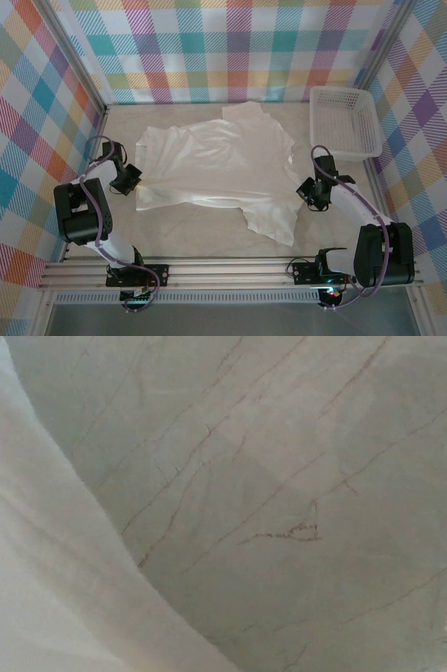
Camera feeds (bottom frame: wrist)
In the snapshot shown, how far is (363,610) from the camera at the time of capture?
11.8 centimetres

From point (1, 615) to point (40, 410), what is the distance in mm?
70

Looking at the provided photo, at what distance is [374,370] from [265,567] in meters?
0.056

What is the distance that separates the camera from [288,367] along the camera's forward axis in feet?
0.371

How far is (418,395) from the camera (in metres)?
0.103

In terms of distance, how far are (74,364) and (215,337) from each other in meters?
0.042

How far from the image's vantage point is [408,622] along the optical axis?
0.373 feet

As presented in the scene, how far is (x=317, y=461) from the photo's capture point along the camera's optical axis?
11.5 cm

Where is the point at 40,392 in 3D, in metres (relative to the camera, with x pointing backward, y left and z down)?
(-0.142, 0.052, -0.032)

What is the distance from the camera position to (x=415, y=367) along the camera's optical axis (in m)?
0.103

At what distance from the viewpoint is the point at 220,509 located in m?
0.128

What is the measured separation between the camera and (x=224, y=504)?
0.416 ft

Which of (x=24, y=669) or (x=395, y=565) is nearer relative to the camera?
(x=395, y=565)

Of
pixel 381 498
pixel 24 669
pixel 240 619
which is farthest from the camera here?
pixel 24 669

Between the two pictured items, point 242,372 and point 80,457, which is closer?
point 242,372

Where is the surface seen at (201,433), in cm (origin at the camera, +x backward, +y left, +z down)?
(-12.5, 0.5, -1.8)

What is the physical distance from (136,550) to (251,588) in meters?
0.036

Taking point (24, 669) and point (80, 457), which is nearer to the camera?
point (80, 457)

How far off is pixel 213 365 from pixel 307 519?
44 millimetres

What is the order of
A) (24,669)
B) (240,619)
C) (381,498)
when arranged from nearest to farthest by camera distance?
(381,498) → (240,619) → (24,669)

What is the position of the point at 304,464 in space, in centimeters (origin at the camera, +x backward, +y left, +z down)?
(-11.6, -2.0, -0.9)

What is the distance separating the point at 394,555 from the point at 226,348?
6.5 centimetres

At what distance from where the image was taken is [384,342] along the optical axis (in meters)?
0.104
